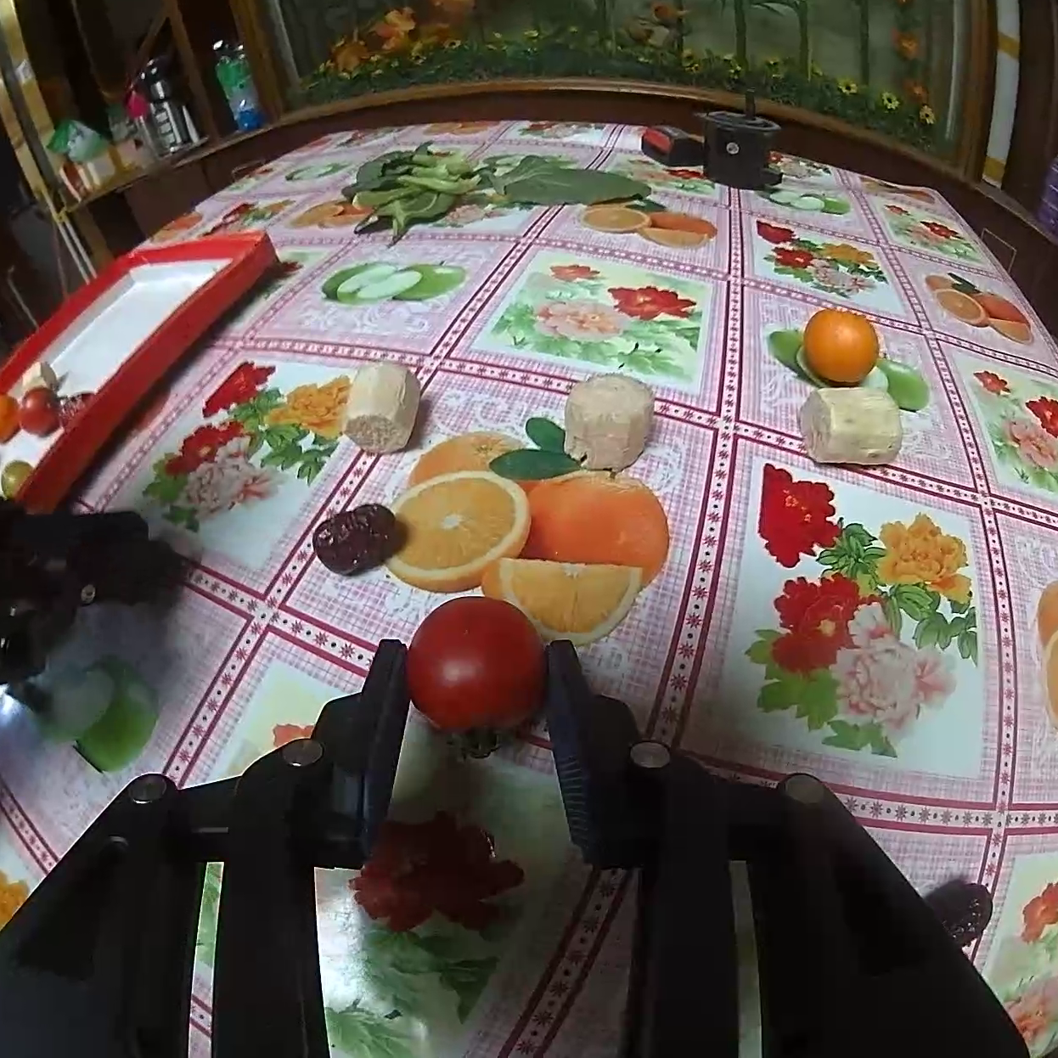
1. Not the length, the width: how wide is the red tomato? Round it. Use a full sentence.
From the image, the width of the red tomato is estimated at 3 cm.
2. What depth would a depth sensor at the camera report for the red tomato? Round it. Use a full sentence.
The depth of the red tomato is 11 cm.
